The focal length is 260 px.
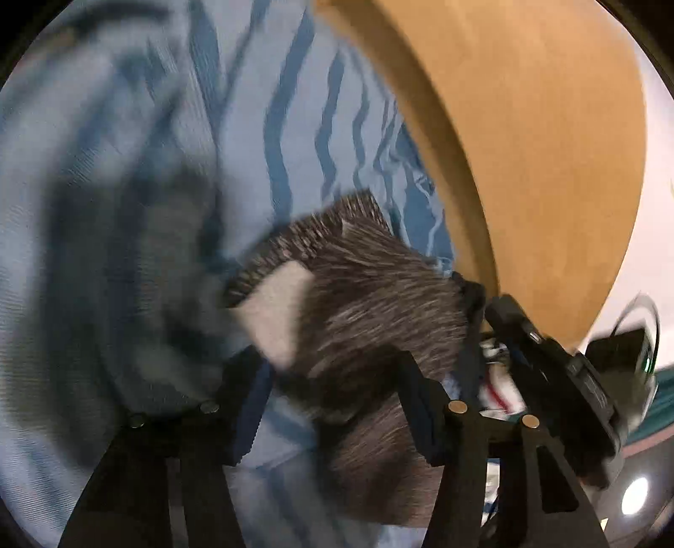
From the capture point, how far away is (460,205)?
0.358 metres

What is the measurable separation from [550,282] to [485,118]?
0.354 meters

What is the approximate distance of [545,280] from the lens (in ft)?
1.268

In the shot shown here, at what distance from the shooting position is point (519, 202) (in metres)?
0.289

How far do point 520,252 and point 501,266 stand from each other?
0.048m

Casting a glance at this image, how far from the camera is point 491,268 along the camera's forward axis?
438mm

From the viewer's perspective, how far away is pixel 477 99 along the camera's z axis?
20.6 cm

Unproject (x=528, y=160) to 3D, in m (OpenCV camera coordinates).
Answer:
(0.238, -0.144, 0.236)

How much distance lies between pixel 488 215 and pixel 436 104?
0.176 meters

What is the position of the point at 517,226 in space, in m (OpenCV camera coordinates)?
(0.275, -0.075, 0.322)

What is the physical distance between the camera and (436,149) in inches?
11.72

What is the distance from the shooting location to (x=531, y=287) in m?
0.413

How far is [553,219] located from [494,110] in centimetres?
19.2

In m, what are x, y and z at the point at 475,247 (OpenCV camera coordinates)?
(0.245, -0.048, 0.414)

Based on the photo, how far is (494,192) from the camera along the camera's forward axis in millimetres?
295

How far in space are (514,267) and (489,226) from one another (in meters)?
0.116

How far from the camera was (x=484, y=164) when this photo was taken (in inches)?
10.56

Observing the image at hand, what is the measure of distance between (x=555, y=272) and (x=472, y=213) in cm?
21.6
